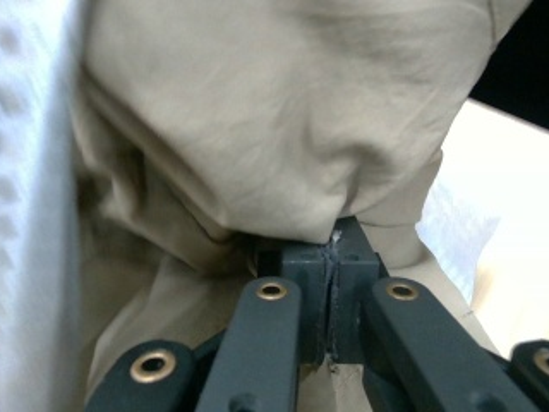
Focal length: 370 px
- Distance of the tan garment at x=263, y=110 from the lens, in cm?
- 8 cm
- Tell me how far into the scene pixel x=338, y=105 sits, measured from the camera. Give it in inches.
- 3 in
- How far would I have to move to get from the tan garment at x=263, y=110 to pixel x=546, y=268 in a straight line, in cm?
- 26 cm
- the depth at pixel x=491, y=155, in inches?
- 13 in
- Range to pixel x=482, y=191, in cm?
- 29 cm
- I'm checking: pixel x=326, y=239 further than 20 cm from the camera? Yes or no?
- No
